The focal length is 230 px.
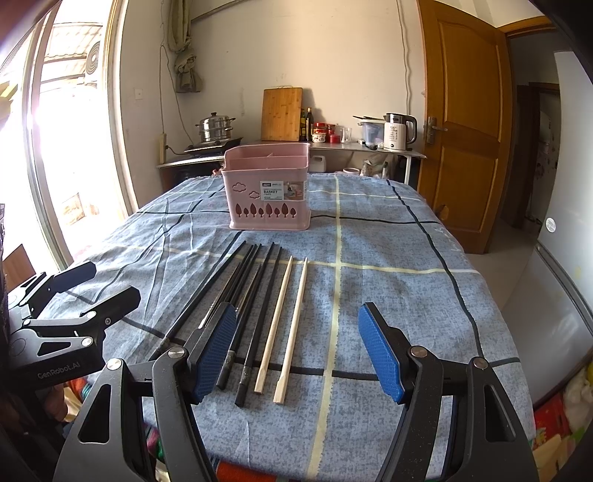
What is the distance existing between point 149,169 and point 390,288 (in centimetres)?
174.2

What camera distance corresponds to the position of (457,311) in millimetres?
214

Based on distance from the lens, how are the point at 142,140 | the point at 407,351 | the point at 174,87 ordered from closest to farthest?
the point at 407,351
the point at 142,140
the point at 174,87

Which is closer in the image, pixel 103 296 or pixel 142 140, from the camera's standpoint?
pixel 103 296

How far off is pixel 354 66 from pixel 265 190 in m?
1.650

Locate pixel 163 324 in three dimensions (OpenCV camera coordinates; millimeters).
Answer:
(-151, 87, 221)

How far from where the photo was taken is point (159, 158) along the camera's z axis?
142.7cm

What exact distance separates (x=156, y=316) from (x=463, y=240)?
1.976 metres

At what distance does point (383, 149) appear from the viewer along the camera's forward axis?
1258mm

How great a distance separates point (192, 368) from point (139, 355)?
0.188m

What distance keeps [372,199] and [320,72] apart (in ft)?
4.875

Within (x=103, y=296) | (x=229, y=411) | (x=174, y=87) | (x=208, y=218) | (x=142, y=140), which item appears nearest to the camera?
(x=229, y=411)

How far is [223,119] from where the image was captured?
4.615ft

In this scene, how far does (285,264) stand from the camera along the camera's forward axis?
316mm

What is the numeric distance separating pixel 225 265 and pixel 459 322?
1.017 feet

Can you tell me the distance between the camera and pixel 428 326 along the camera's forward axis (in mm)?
205

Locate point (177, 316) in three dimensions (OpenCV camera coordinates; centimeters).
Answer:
(-13.7, 7.9, 23.4)

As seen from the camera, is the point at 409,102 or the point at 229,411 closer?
the point at 229,411

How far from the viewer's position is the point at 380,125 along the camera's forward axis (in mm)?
1292

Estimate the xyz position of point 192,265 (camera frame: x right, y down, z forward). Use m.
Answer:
(-0.154, 0.025, 0.317)

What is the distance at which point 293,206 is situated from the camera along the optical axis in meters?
0.385

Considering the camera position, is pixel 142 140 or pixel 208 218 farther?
pixel 142 140

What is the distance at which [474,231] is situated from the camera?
1417mm
